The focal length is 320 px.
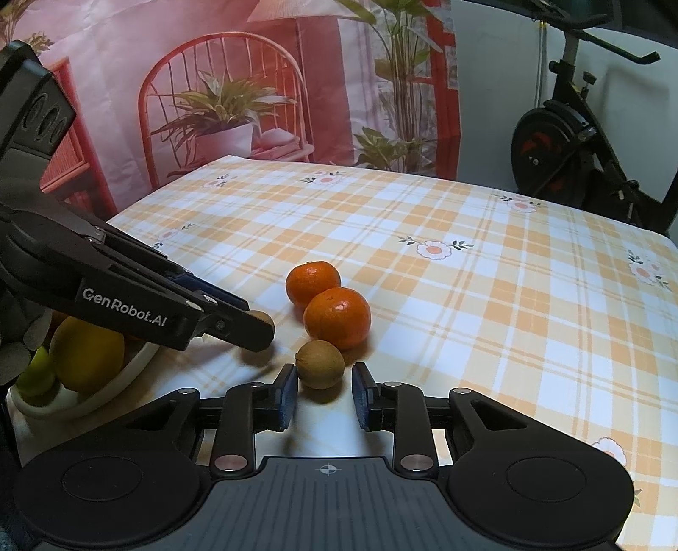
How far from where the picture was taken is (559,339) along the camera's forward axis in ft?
0.554

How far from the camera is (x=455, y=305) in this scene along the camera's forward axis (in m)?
0.211

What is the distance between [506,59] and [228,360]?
1.568m

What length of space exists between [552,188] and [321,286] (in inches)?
49.01

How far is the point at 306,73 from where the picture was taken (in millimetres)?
632

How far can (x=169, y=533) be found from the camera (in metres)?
0.035

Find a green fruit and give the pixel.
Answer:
[38, 373]

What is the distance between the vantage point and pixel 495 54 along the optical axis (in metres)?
0.913

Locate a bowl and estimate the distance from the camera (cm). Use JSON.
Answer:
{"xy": [85, 401], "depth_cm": 15.2}

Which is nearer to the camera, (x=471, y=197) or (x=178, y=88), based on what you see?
(x=471, y=197)

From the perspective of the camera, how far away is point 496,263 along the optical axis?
0.239m

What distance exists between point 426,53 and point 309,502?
1.004 meters

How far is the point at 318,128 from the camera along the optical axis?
739 millimetres

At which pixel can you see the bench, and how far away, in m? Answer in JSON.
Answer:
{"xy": [487, 296], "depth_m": 0.212}

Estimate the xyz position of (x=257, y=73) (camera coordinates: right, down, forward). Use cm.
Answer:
(-16.0, -52.3, 59.3)

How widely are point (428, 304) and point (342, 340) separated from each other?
76mm

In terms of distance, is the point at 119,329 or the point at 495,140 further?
the point at 495,140

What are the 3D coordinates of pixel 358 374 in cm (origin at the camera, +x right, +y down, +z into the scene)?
(1.4, 3.2, 12.8)

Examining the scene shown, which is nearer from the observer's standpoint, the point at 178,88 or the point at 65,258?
the point at 65,258

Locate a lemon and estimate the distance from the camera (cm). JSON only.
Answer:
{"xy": [87, 354], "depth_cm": 15.8}

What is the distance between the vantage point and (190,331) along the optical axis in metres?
0.112
